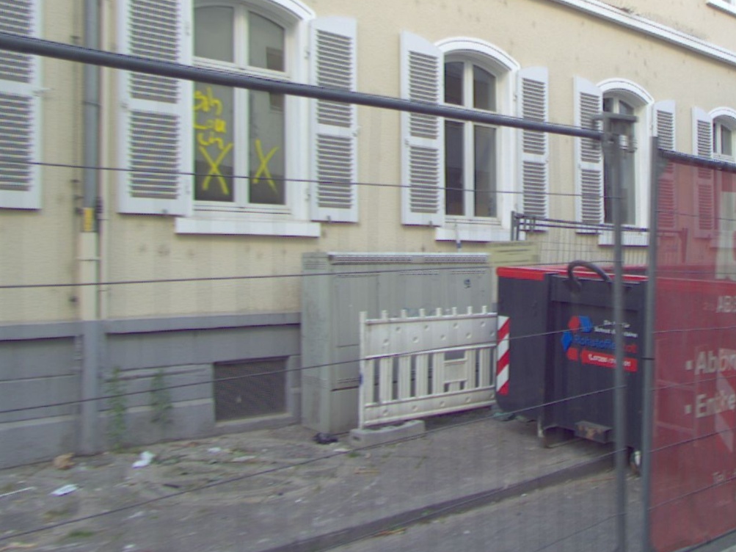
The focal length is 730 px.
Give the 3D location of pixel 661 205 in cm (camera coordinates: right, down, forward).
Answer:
(130, -30, 307)

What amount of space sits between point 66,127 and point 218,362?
2264 mm

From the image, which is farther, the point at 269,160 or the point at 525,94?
the point at 525,94

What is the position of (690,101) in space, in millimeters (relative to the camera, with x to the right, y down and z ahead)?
(5081, -2637, 10854)

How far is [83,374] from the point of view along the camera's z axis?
6.14 metres

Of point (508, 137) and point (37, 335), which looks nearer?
point (37, 335)

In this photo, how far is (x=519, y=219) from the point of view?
29.0 ft

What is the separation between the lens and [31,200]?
5950 mm

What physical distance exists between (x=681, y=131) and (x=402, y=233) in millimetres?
5597

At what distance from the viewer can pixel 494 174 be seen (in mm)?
8917

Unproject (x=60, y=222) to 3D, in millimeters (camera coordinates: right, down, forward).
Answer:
(-2387, -407, 6106)

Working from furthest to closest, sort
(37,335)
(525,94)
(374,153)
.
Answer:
(525,94), (374,153), (37,335)

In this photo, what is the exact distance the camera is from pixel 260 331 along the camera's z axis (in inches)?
273

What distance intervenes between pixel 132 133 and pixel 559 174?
208 inches

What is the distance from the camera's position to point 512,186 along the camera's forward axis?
8822 millimetres

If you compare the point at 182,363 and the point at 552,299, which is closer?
the point at 552,299

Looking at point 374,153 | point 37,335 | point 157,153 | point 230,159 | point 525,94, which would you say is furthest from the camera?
point 525,94

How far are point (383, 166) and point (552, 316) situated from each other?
2.56m

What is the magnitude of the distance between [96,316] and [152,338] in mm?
493

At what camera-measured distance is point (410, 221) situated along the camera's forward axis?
7.89 m

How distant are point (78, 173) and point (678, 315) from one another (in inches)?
191

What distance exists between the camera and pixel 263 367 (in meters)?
7.10

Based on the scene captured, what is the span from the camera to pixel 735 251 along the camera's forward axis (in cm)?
339
